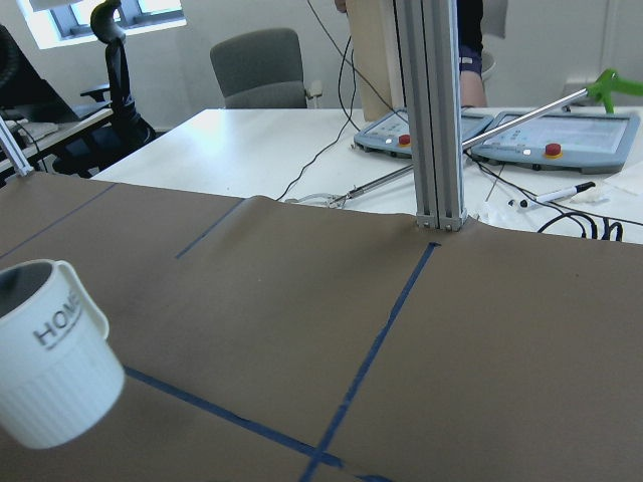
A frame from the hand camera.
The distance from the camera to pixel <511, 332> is 0.510 metres.
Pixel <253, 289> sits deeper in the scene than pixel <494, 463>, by 0.267 metres.
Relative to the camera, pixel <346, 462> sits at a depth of 0.428 metres.
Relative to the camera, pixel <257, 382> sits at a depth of 0.527 metres.
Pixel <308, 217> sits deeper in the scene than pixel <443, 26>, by 0.283 metres.
